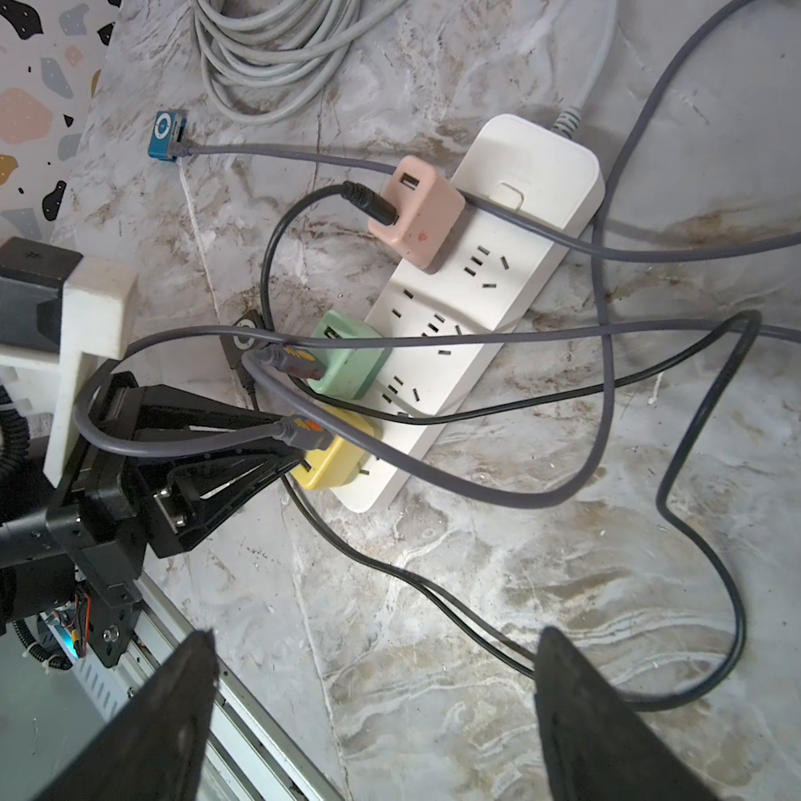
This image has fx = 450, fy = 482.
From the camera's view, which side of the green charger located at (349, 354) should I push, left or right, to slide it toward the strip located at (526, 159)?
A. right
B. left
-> B. left
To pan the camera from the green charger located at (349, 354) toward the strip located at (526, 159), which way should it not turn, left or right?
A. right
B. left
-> B. left
